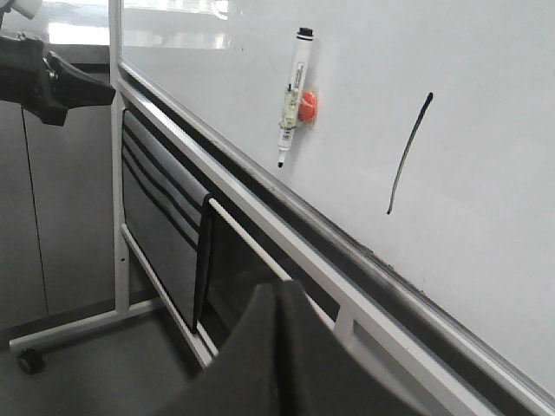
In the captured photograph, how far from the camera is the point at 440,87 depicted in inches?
11.68

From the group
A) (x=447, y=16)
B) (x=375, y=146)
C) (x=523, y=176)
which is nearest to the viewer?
(x=523, y=176)

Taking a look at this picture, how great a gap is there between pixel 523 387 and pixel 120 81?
0.869 meters

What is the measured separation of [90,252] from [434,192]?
3.451 ft

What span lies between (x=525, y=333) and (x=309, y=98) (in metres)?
0.258

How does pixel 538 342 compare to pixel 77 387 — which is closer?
pixel 538 342

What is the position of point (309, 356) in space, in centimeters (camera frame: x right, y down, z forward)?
(0.5, 2.8, 7.6)

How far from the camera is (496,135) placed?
27.0 centimetres

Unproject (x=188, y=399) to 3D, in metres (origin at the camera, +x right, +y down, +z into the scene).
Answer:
(-0.014, 0.030, 0.064)

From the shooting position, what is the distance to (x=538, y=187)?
255 millimetres

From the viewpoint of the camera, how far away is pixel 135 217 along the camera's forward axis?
3.170 feet

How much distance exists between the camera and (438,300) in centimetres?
32.7

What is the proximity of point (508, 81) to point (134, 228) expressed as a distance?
0.890 m

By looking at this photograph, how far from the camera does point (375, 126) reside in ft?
1.146

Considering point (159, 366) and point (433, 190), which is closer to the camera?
point (433, 190)

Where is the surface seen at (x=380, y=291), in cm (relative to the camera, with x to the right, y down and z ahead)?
(8.8, 8.2, 37.8)

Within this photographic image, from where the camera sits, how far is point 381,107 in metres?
0.342

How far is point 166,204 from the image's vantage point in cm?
77.6

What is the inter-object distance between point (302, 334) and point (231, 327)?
2.006ft

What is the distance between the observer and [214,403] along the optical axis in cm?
6.2

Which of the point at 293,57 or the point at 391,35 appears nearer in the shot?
the point at 391,35

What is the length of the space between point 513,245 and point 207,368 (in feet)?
0.838

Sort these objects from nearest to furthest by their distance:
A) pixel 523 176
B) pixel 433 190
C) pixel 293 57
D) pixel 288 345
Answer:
pixel 288 345 < pixel 523 176 < pixel 433 190 < pixel 293 57
